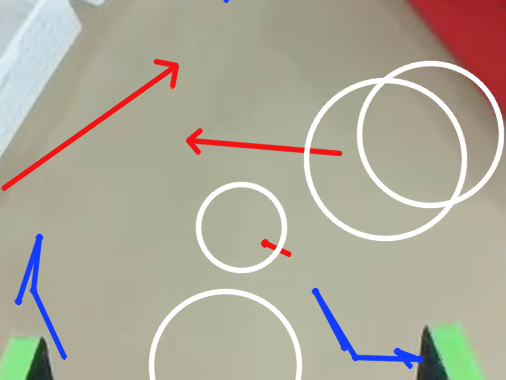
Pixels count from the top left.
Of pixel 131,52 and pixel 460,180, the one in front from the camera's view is pixel 460,180.
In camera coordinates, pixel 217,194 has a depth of 19 in.
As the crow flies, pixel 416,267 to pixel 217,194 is 6 in.
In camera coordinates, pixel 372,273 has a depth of 18 in.
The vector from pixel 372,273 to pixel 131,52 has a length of 10 in.
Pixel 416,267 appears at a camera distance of 17 in.
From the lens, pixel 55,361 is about 18 in away.
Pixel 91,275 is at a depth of 19 in.
